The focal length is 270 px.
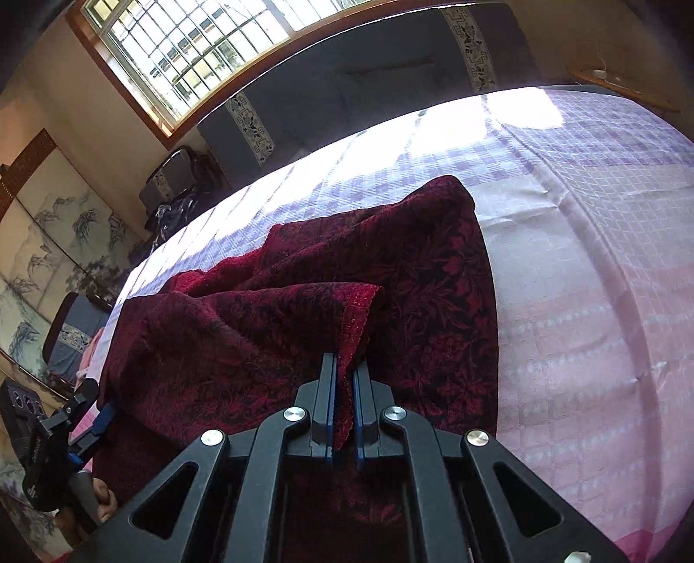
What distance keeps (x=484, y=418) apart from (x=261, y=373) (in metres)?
0.107

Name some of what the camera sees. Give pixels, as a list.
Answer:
- bed (607, 269)

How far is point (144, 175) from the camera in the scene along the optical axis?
1.289 metres

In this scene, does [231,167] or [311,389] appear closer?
[311,389]

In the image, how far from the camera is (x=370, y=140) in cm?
31.3

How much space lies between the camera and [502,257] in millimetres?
134

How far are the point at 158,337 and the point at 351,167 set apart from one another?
0.261 meters

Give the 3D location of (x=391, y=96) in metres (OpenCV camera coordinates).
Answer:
(0.164, -0.715, 0.760)

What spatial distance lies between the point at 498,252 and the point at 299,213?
201 mm

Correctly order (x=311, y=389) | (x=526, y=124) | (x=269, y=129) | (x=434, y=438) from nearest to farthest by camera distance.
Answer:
(x=434, y=438) → (x=311, y=389) → (x=526, y=124) → (x=269, y=129)

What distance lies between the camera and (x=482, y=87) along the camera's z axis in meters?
0.699

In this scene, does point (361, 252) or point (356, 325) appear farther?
point (361, 252)

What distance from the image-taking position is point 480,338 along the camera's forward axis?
93 millimetres

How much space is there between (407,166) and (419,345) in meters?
0.194

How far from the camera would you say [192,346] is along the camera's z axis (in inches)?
6.17

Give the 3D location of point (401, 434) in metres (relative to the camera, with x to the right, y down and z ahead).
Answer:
(0.016, 0.041, 0.070)

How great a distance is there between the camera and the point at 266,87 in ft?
2.817

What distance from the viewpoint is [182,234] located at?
49.3 centimetres
